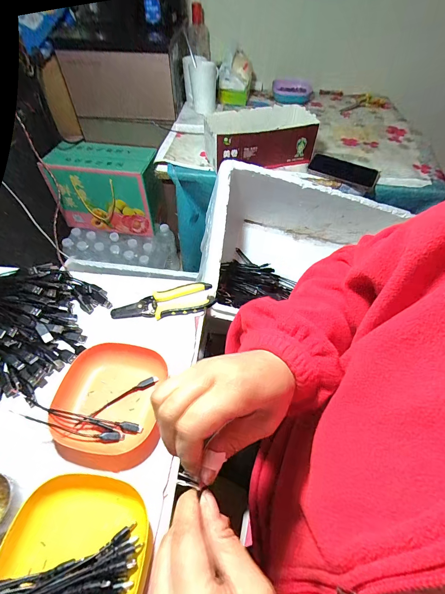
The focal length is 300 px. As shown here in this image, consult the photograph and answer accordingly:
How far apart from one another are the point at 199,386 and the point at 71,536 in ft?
0.883

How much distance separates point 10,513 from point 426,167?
41.22 inches

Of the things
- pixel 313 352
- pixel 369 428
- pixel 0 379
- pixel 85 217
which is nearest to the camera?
pixel 369 428

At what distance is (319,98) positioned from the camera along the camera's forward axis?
3.307ft

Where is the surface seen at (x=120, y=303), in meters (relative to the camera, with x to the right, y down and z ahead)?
(-0.174, 0.011, 0.500)

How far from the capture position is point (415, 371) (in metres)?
0.203

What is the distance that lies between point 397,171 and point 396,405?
2.358ft

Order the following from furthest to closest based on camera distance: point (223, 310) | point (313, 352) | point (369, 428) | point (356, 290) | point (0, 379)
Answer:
1. point (223, 310)
2. point (0, 379)
3. point (356, 290)
4. point (313, 352)
5. point (369, 428)

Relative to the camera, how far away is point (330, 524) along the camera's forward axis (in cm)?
21.3

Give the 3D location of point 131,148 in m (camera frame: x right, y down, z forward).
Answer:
(-0.284, -0.461, 0.916)

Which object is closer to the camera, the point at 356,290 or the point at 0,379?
the point at 356,290

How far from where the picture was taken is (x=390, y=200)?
697mm

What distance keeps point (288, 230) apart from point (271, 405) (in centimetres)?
67.6

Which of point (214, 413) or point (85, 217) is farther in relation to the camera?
point (85, 217)

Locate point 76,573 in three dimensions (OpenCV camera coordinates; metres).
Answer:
(-0.140, 0.263, 0.282)

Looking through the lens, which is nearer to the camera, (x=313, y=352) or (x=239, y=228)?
(x=313, y=352)

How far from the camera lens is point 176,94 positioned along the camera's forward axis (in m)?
0.864

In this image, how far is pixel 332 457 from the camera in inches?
9.38

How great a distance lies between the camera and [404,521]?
0.166 m

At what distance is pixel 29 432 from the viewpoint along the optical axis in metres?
0.381

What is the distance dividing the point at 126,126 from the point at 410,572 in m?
1.055

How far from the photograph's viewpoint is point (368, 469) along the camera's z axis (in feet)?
0.685

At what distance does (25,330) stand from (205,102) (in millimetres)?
801
